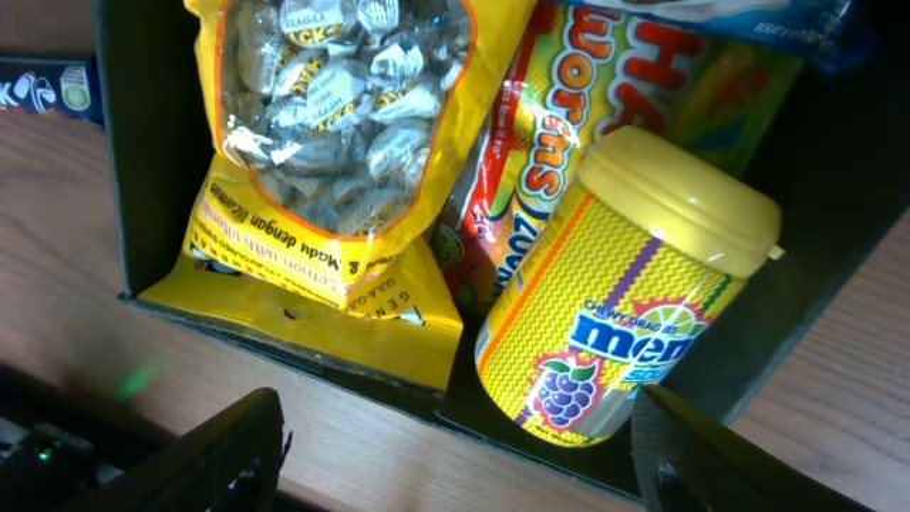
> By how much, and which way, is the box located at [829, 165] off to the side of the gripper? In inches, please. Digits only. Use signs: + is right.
+3.8
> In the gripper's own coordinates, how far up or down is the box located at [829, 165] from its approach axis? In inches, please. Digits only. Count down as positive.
-1.7
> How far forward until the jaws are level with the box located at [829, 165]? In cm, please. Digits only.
4.5
